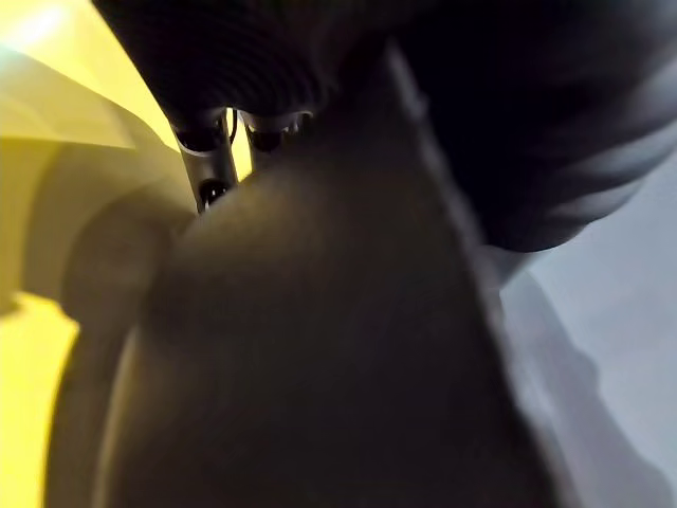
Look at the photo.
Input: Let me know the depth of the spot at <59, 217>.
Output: 10.2 centimetres.
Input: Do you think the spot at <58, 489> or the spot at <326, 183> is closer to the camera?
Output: The spot at <326, 183>.
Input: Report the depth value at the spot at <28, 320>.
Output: 9.9 centimetres.
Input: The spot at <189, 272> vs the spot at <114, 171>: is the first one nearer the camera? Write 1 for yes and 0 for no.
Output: 1
